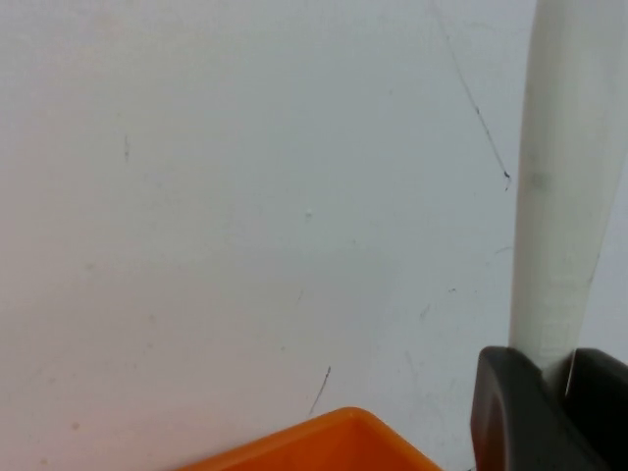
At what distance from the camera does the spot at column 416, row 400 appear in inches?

15.3 in

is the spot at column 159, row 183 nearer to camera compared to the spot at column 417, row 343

yes

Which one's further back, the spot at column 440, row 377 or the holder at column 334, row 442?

the spot at column 440, row 377

